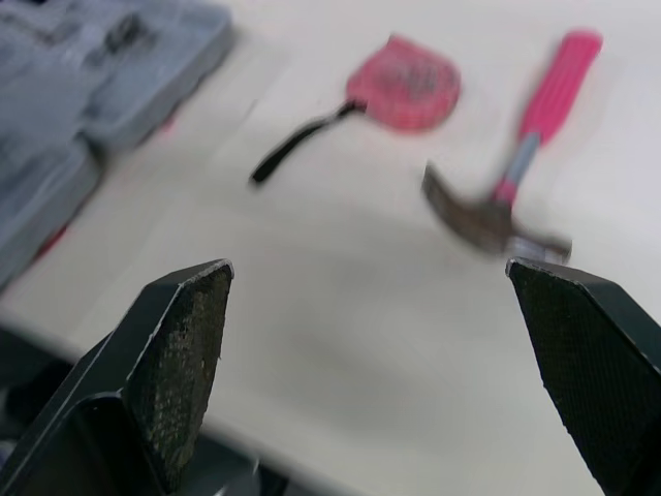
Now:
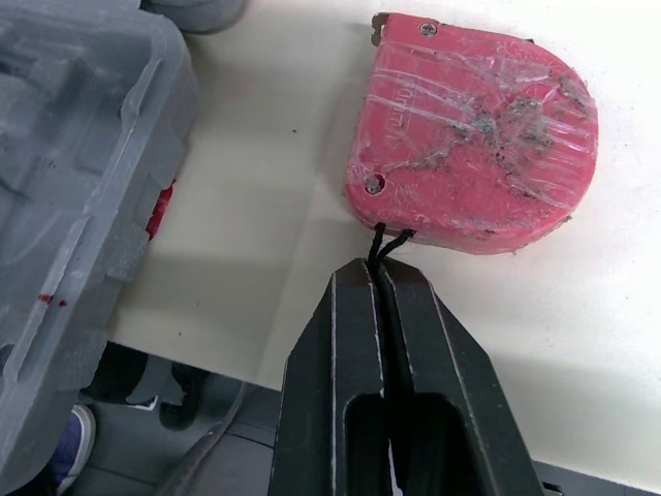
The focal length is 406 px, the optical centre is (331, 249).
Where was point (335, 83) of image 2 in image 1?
[179, 204]
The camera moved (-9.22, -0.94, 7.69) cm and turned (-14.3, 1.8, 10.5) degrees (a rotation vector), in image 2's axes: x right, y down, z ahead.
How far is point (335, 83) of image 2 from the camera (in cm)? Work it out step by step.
Match in image 1: (179, 204)
Lens distortion: small
With the camera's turn undone = (179, 204) rotated by (14.3, -1.8, -10.5) degrees = (140, 128)
Shift in x = 140 − 335 = -195 px
Pixels from centre = 140 − 331 = -191 px
Depth = (focal length × move right − pixels from centre × move ahead) / shift = (406 × (-9.22) − (-191) × 7.69) / (-195) = (-3743.32 − (-1468.79)) / (-195) = -2274.53 / (-195) = 11.7 cm
